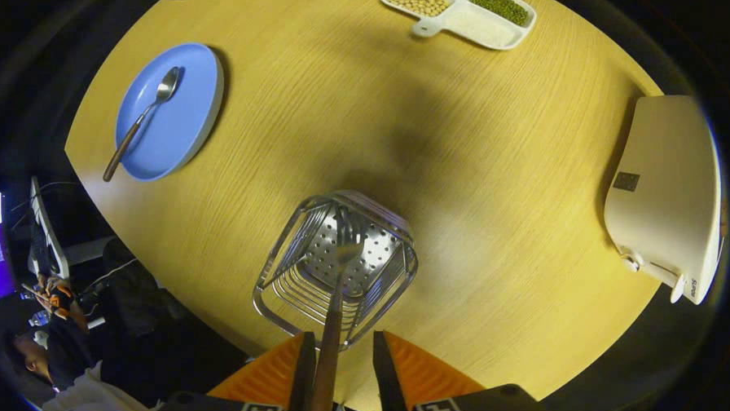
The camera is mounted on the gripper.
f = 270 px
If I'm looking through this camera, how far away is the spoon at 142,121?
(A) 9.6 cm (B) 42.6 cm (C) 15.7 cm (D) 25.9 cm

(D) 25.9 cm

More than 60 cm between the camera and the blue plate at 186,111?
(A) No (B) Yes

(A) No

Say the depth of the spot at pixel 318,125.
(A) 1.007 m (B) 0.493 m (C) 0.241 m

(C) 0.241 m

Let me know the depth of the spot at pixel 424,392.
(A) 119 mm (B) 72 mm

(B) 72 mm

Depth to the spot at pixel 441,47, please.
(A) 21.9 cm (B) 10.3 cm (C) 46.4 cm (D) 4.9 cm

(A) 21.9 cm

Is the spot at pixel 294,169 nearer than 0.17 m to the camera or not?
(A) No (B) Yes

(A) No

